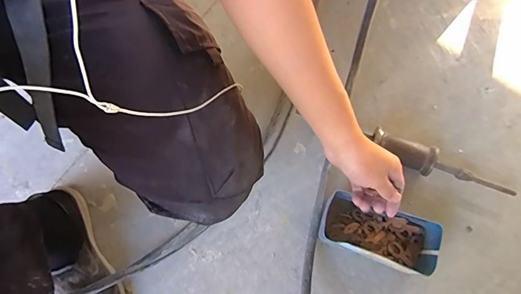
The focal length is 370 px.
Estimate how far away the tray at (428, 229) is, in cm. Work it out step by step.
Edges: (322, 213), (438, 254)
Real size ≈ 19.4 cm
Size in pixels = √((438 - 322)² + (254 - 213)²) = 123 px
Distance from the camera = focal length · real size / size in pixels = 370 · 19.4 / 123 = 58.4 cm
